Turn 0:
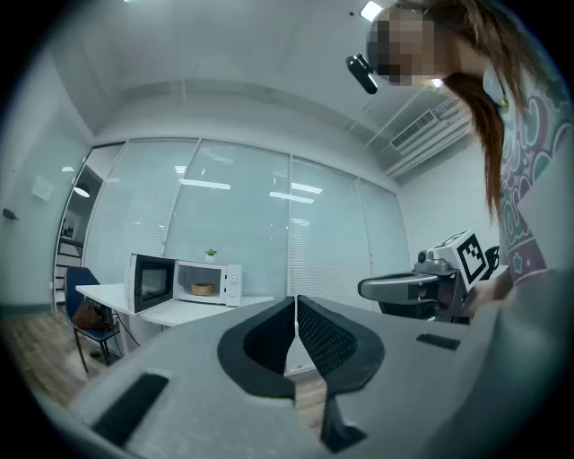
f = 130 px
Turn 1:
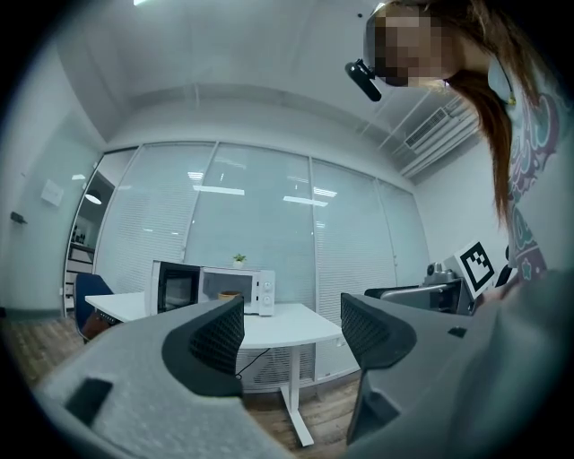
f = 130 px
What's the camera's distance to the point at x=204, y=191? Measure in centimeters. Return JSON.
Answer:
{"estimate_cm": 107.2}
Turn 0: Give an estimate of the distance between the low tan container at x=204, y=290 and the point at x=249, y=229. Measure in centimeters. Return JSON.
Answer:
{"estimate_cm": 61.5}
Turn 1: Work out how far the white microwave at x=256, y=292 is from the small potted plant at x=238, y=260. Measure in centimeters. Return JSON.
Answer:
{"estimate_cm": 21.3}
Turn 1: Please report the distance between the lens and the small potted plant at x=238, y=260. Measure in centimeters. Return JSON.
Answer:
{"estimate_cm": 74.9}
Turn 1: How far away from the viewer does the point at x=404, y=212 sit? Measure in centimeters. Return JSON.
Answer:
{"estimate_cm": 175.1}
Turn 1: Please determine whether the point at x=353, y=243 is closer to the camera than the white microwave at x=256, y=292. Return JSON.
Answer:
{"estimate": false}
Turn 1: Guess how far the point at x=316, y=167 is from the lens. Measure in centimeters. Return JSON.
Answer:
{"estimate_cm": 149.9}
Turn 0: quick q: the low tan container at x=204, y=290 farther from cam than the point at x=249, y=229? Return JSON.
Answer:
{"estimate": false}
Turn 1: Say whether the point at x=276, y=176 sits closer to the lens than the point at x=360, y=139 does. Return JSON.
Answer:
{"estimate": true}
